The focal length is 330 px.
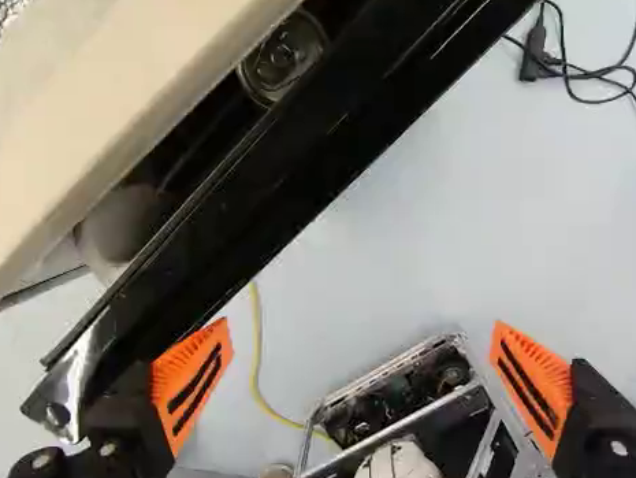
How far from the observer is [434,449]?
0.658 m

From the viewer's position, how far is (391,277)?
0.952 m

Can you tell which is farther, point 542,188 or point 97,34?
point 542,188

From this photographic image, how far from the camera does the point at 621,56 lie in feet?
2.482

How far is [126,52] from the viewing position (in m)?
0.126

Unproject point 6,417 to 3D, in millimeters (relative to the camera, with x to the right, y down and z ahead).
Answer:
(-1086, 624, 1218)

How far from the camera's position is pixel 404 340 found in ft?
3.239

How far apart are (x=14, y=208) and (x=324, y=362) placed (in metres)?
0.993

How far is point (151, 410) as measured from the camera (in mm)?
118

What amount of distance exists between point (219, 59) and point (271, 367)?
1065 millimetres

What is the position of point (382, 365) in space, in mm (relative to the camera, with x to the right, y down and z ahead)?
(206, 403, 1007)

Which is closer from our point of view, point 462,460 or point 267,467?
point 462,460

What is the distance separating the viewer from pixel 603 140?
805 millimetres

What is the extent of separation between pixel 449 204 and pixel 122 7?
88.2 cm

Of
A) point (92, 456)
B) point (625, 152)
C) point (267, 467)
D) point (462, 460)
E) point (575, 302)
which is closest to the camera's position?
point (92, 456)

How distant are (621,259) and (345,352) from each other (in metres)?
0.888

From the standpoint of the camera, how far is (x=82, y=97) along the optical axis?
132 millimetres
